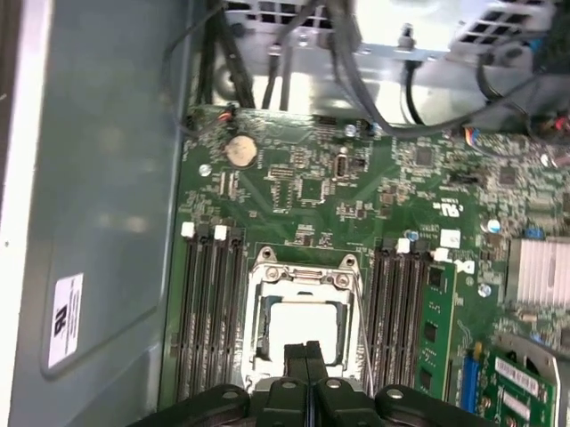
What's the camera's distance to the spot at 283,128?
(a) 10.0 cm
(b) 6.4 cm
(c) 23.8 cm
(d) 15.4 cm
c

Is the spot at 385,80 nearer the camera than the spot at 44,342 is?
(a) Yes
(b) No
b

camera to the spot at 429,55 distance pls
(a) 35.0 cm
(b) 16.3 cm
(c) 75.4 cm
b

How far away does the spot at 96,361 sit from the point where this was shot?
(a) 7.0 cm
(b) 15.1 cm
b

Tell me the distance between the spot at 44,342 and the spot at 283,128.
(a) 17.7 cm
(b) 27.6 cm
a

